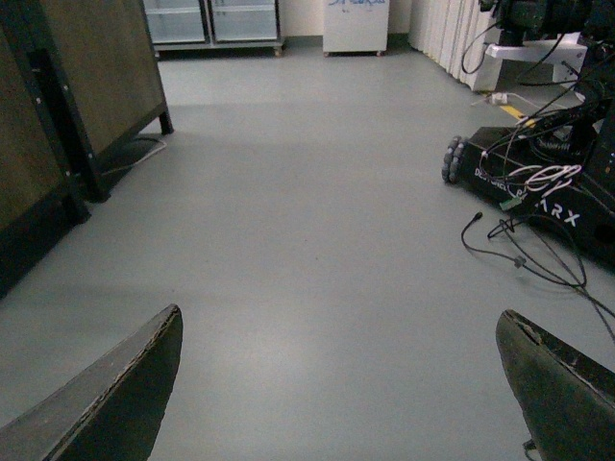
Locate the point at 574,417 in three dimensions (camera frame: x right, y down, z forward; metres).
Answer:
(0.053, 0.036, 0.075)

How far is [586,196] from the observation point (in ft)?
2.758

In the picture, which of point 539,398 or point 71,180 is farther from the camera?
point 71,180

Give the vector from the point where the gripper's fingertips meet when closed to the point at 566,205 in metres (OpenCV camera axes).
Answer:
(0.594, -0.093, 0.782)

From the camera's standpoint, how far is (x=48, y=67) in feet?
3.190

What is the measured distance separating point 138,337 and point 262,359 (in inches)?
25.71

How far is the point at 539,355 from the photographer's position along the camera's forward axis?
83mm

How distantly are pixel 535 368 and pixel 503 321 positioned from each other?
0.016 metres

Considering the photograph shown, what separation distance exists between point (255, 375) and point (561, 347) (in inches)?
25.64

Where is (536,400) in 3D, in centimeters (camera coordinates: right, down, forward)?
(5.1, 3.7, 8.5)

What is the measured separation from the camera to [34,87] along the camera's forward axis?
3.105 ft

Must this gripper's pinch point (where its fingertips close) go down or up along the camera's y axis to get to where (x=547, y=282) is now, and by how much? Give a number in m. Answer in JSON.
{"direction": "down", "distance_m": 0.083}

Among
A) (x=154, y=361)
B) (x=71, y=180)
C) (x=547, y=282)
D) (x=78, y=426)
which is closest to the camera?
(x=78, y=426)

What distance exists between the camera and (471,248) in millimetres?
966

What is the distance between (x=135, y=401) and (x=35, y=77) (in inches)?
47.65

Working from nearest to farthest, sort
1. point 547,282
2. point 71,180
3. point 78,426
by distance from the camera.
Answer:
point 78,426 < point 547,282 < point 71,180

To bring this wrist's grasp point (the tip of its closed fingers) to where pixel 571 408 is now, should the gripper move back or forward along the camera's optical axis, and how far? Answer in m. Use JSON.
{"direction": "back", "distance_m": 0.025}

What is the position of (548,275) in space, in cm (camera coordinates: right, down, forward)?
(54.1, 9.0, 85.4)

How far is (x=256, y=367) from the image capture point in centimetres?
68.8

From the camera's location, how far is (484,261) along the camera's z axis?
915mm

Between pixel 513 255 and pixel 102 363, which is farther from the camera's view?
pixel 513 255

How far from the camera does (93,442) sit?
65 millimetres

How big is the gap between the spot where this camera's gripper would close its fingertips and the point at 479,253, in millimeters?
940

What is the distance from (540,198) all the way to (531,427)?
3.317 feet

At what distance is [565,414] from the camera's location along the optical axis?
0.252 ft

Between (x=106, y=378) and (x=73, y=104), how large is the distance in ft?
4.009
